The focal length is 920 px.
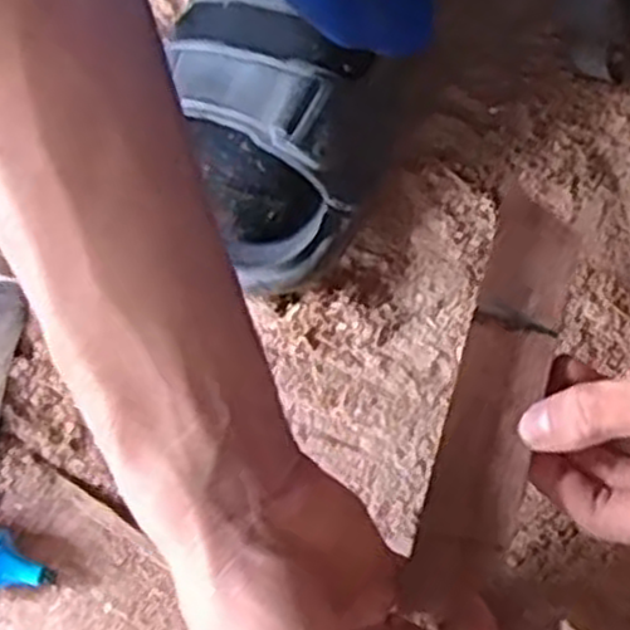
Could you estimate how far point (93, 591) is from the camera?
0.39m

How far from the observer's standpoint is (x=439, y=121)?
46.8cm

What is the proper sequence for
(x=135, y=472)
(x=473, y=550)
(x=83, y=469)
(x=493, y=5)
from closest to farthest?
(x=135, y=472) < (x=473, y=550) < (x=83, y=469) < (x=493, y=5)

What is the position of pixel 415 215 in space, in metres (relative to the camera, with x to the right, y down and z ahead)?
(0.049, -0.048, 0.445)

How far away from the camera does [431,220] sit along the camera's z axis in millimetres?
444

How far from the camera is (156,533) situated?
286 millimetres

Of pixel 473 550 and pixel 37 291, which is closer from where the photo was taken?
pixel 37 291

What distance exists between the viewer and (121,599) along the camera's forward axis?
1.271 feet

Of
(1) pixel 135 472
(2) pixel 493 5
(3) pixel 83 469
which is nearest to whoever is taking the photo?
(1) pixel 135 472

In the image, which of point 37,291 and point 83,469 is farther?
point 83,469

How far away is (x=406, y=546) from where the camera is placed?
1.311ft

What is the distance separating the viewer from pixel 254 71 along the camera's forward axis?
1.406ft

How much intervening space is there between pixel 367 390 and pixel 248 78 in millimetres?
151

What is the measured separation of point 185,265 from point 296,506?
84mm

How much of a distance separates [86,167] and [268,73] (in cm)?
15.8

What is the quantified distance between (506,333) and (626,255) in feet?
0.35

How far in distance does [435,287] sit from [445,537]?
0.14 metres

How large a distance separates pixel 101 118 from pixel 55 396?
0.581 feet

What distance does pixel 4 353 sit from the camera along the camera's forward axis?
0.44 m

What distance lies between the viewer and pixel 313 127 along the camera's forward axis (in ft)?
1.35

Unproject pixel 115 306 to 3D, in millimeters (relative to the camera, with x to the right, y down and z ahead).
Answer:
(-60, -2, 290)

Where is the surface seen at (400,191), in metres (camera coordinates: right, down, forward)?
(0.042, -0.060, 0.450)
